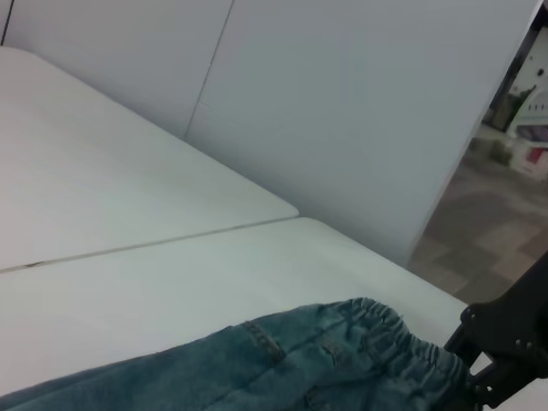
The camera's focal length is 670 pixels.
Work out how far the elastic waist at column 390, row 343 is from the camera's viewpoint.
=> 512 mm.
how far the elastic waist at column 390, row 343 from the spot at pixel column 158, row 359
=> 185 mm.
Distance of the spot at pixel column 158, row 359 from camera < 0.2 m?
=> No.
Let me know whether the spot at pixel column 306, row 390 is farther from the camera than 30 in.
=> No.
